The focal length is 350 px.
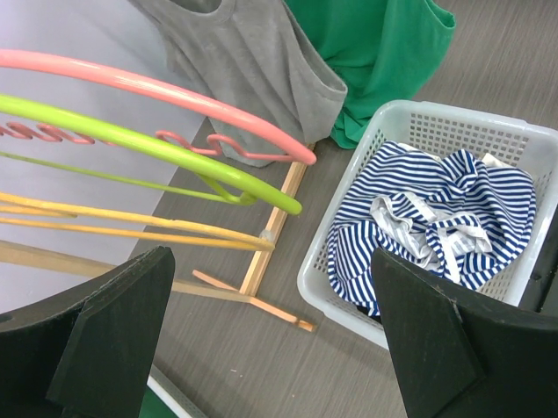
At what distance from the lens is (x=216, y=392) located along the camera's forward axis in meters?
0.62

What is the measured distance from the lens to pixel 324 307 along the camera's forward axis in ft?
1.60

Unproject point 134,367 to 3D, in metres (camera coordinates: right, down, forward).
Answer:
(-0.046, 0.050, 0.108)

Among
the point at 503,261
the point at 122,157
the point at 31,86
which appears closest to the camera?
the point at 503,261

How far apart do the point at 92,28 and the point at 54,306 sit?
64.8 centimetres

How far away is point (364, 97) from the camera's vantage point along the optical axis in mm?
651

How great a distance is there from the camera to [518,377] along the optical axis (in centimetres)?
6.0

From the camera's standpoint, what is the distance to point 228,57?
464mm

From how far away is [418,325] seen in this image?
10.2cm

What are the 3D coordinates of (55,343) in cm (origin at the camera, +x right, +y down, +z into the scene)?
(-4.6, 2.8, 7.0)

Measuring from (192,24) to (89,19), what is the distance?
0.27 metres

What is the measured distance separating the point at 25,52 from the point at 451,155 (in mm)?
524

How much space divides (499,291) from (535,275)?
4.43 inches

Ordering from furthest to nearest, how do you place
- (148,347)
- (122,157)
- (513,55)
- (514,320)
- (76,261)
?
(122,157) > (513,55) > (76,261) > (148,347) > (514,320)

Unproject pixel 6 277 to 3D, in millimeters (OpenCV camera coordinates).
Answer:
(-480, 120, 601)

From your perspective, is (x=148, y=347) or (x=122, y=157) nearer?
(x=148, y=347)

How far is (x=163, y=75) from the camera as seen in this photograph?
28.21 inches

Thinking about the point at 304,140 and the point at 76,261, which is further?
the point at 304,140

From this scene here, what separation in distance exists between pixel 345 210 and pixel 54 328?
46.7 cm

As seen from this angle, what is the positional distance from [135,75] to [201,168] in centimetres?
6.6

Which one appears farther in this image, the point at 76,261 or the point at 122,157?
the point at 122,157

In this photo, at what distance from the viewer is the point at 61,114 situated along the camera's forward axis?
0.19 m

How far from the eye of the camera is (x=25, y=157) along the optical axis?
56.0cm
